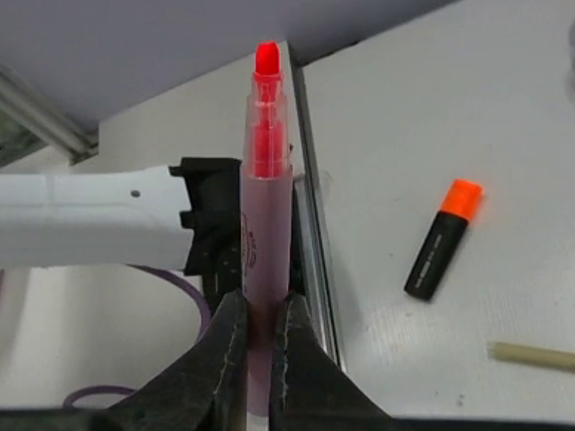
what's the real distance the point at <435, 241> to the point at <358, 73>
(Unit: cm) A rough figure will do. Write numbers in words.
twenty-three centimetres

what's the real distance the point at <31, 127> to the point at <464, 307>
(Unit: cm) A rough figure will do. Write numbers in words.
fifty-four centimetres

what's the real distance the point at <179, 84> to the point at <342, 399>
(Unit: cm) A rough figure will do. Write numbers in words.
sixty-eight centimetres

Check the photo: how much farther is the point at <389, 213> than the point at <464, 307>? (Unit: cm) A rough figure will do. Write numbers in words.
seven centimetres

